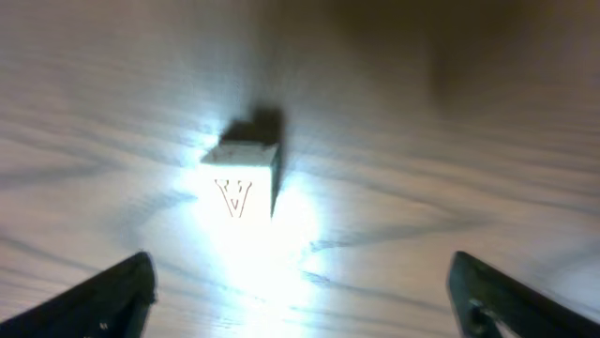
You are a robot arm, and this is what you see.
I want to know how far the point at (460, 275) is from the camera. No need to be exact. about 0.09 metres
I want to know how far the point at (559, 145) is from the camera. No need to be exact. about 0.14 metres
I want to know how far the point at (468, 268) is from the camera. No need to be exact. about 0.09 metres
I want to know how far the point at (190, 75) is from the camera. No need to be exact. about 0.14 metres
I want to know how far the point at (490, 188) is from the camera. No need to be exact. about 0.15 metres
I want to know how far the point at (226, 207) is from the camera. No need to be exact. about 0.13 metres
